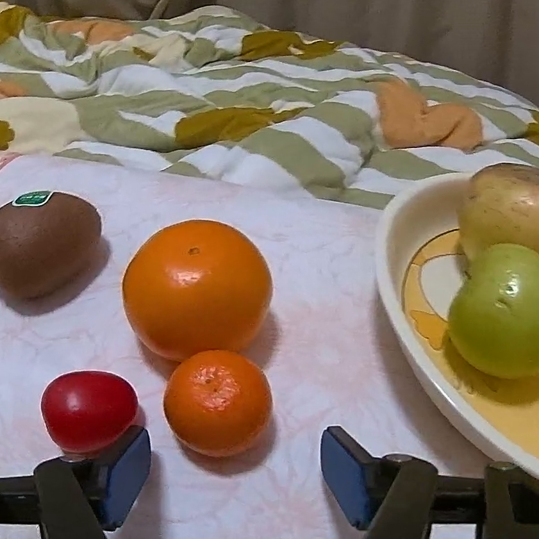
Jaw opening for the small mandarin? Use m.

I'd say 0.037 m.

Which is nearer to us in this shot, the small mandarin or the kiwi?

Pretty sure it's the small mandarin.

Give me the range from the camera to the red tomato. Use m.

Around 0.158 m.

